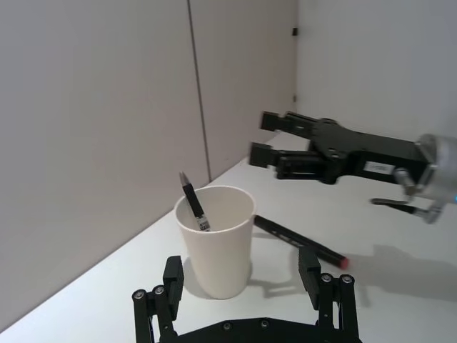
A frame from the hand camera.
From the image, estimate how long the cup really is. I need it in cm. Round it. About 13 centimeters, I think.
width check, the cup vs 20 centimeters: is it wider no
